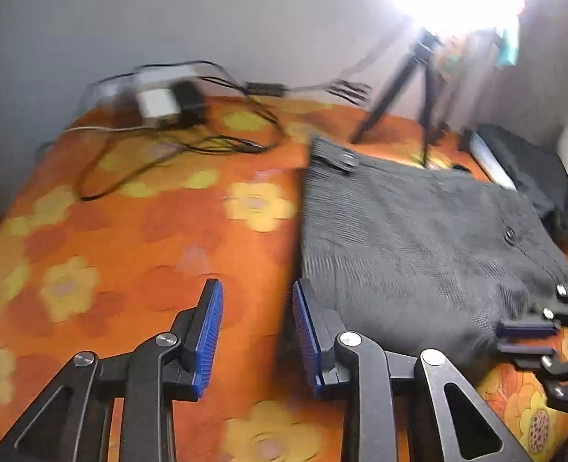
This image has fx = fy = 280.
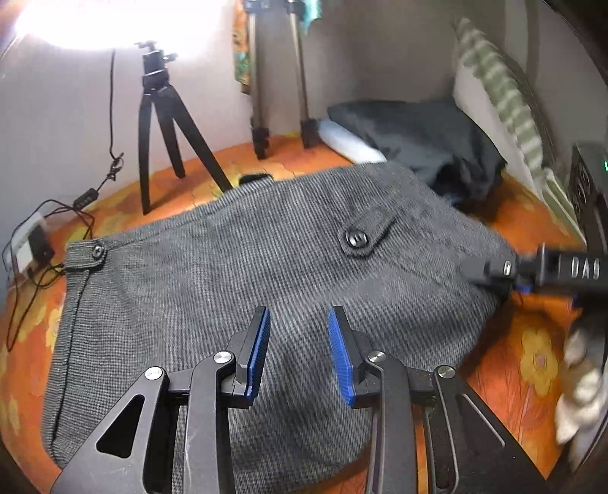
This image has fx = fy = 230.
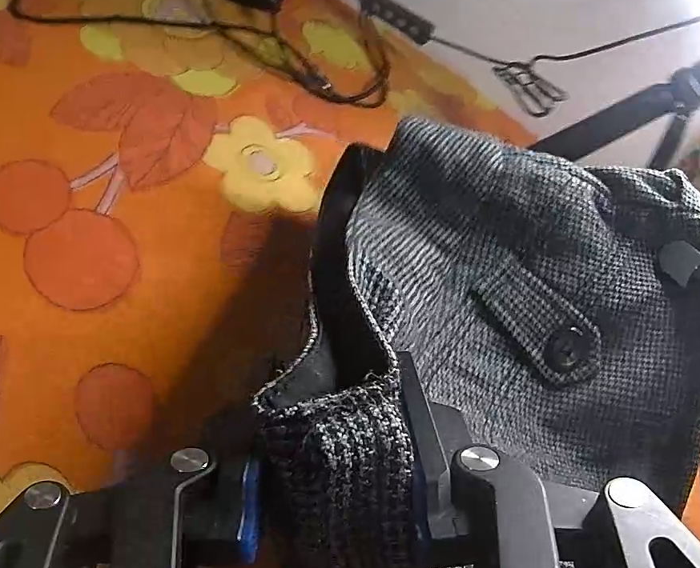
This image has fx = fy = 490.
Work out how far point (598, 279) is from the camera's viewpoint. ~19.9 cm
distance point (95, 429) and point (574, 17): ~45.5 cm
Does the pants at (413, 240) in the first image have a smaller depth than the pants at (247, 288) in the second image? nope
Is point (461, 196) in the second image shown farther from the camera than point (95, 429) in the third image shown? yep
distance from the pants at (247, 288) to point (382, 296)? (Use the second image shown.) ~9.2 cm
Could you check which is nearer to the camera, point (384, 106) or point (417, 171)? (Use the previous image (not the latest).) point (417, 171)
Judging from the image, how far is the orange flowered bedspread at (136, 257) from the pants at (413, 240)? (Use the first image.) ~25.4 cm
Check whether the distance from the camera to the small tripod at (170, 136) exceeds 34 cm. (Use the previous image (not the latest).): nope
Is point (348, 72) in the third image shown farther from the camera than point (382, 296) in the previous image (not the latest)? yep
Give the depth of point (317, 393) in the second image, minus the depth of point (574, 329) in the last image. -9.2 cm
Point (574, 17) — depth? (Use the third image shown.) ~35.7 cm
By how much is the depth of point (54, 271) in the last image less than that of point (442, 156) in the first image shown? 25.6 cm
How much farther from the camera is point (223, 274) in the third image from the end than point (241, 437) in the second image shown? 13.4 cm
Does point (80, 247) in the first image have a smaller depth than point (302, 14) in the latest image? yep
